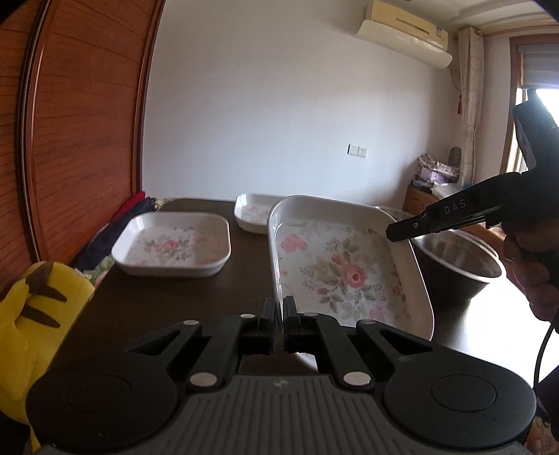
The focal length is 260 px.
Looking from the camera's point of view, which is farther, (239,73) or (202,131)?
(202,131)

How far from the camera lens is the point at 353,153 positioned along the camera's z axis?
2023mm

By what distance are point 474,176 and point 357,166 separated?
1.05 metres

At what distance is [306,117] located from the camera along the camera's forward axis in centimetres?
188.9

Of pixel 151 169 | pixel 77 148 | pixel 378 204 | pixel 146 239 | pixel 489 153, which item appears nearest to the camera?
pixel 146 239

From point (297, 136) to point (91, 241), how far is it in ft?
5.51

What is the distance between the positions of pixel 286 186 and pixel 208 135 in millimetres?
783

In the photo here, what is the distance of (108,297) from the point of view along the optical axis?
0.21m

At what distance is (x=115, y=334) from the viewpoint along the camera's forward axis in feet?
0.57

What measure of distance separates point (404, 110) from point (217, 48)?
1.65 meters

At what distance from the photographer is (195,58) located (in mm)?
1617

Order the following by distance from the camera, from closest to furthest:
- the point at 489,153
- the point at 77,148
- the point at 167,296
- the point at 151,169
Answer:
the point at 167,296 < the point at 77,148 < the point at 489,153 < the point at 151,169

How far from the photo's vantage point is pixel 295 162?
204.6cm

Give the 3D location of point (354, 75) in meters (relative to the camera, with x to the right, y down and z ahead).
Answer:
(0.587, -1.354, 1.735)

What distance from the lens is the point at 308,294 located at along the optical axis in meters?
0.17

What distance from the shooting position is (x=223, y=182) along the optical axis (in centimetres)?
208.6

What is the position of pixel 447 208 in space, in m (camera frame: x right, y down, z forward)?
(0.122, -0.024, 0.162)

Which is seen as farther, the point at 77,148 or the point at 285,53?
the point at 285,53

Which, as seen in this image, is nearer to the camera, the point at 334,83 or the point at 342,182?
the point at 334,83

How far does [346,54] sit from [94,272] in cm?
220.1

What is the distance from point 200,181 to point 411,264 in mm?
2105

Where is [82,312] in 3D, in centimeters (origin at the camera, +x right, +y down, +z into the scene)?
(-18.9, 6.7, 18.3)

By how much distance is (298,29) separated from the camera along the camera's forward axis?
61.27 inches
